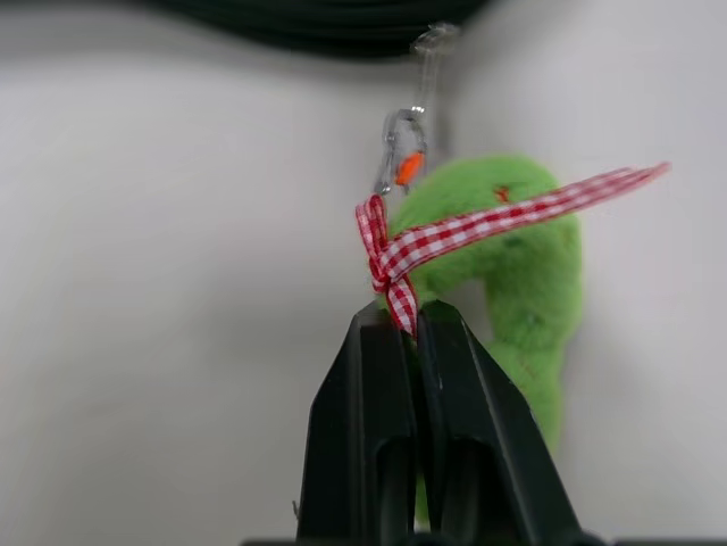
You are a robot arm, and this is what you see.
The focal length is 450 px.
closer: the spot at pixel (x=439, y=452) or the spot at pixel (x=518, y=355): spot at pixel (x=439, y=452)
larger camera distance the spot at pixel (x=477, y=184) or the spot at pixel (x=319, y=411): spot at pixel (x=477, y=184)
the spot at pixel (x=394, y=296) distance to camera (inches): 3
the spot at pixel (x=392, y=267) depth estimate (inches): 3
